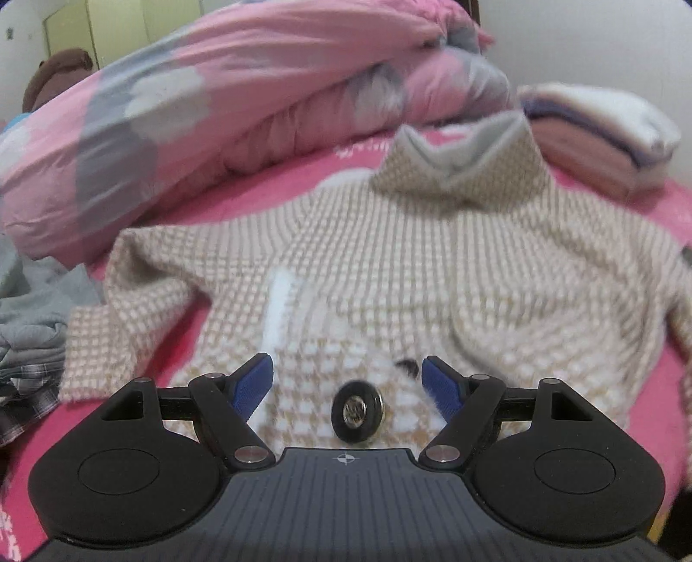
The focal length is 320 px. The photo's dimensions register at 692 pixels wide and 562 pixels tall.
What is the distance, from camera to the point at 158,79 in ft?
1.088

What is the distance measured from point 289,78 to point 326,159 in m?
0.165

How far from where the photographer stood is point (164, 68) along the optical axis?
330 mm

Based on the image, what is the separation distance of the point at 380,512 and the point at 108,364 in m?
0.282

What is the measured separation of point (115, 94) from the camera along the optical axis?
12.24 inches

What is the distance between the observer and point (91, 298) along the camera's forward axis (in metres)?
0.304

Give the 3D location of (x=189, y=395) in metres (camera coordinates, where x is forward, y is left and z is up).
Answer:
(0.087, 0.048, -0.033)

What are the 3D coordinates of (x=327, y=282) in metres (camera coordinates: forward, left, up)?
(0.283, 0.016, 0.004)

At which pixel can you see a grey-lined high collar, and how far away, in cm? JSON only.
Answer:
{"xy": [467, 159], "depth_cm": 31.4}

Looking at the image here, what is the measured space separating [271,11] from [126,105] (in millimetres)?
257

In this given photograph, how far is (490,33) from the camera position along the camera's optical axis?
1.344 meters

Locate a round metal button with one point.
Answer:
(358, 410)

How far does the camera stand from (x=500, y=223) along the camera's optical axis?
0.321 metres

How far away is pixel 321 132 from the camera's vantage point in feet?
1.825

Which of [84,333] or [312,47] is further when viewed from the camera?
[312,47]

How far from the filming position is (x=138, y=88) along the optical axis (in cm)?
32.3

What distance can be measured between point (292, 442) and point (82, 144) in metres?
0.462

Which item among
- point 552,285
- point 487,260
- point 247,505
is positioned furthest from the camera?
point 487,260
